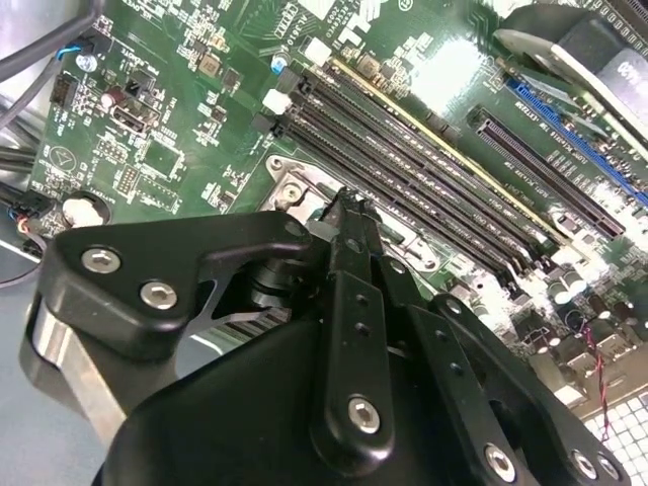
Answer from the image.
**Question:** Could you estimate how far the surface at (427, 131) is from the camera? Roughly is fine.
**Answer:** 14cm

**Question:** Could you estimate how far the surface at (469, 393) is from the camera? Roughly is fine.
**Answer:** 8cm

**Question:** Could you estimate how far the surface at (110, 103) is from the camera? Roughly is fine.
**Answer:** 16cm

